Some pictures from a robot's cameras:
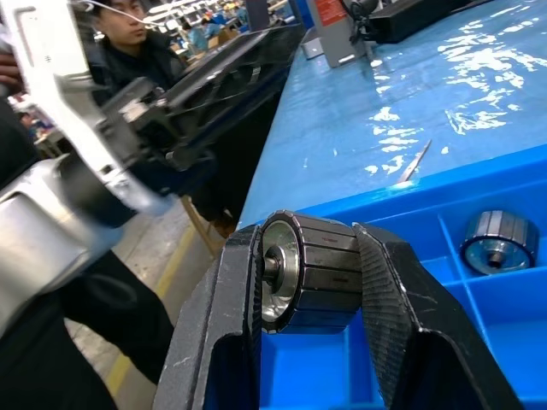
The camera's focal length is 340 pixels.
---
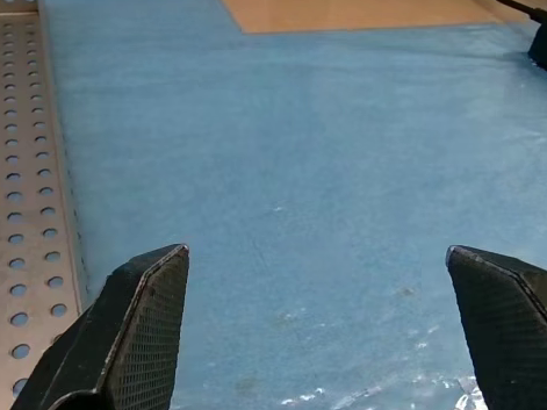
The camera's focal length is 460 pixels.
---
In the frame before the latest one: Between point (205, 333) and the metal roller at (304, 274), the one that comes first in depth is point (205, 333).
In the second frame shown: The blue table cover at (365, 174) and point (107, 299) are 0.207 m apart.
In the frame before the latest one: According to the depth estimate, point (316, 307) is 0.090 m from the camera.
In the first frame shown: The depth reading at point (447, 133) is 0.317 m.
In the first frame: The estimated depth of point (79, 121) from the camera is 0.143 m.
